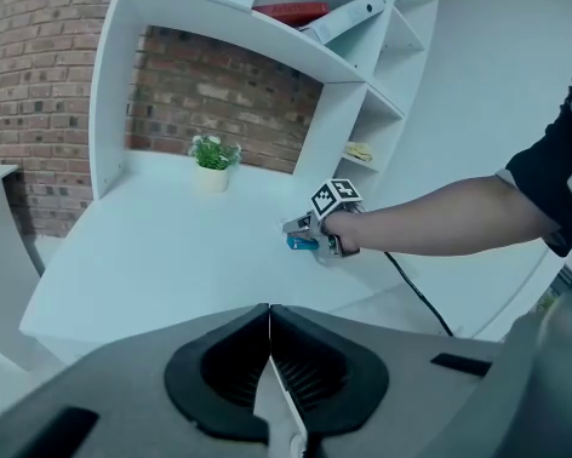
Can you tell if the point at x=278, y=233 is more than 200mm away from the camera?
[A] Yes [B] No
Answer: A
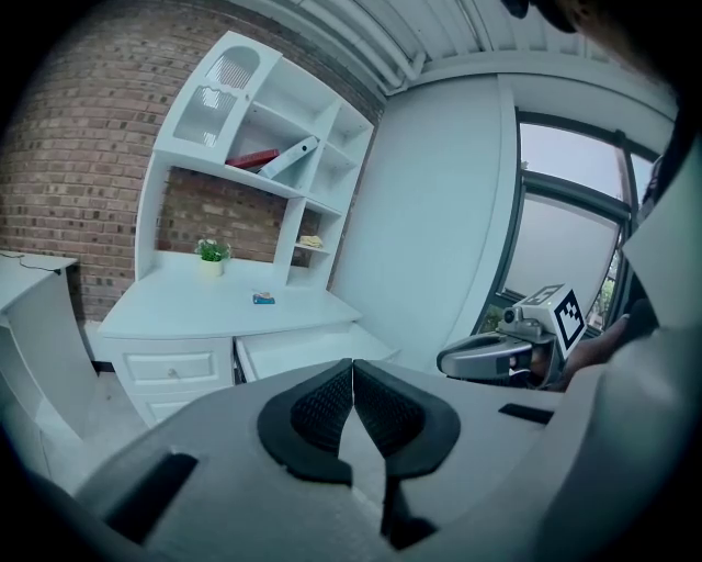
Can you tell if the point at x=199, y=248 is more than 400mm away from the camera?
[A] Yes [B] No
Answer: A
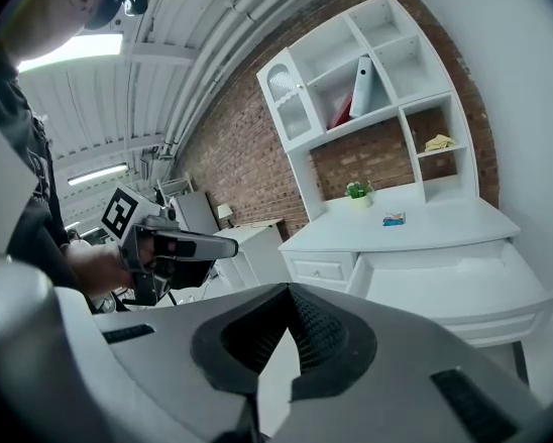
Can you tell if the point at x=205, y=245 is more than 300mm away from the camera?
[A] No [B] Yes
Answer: A
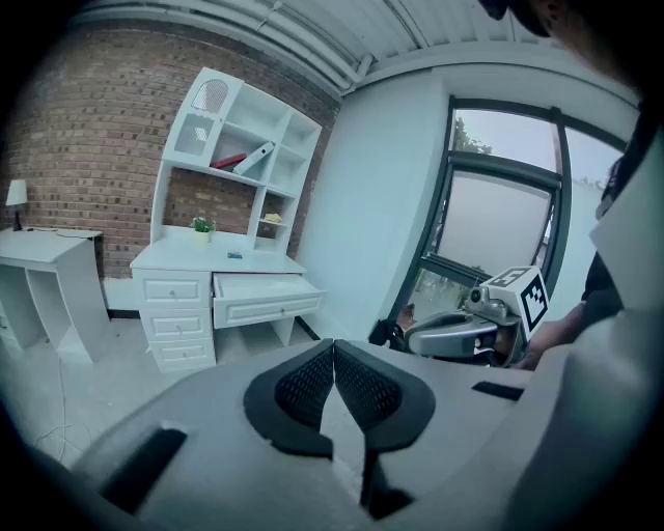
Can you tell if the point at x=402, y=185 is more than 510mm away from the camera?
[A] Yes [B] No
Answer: A
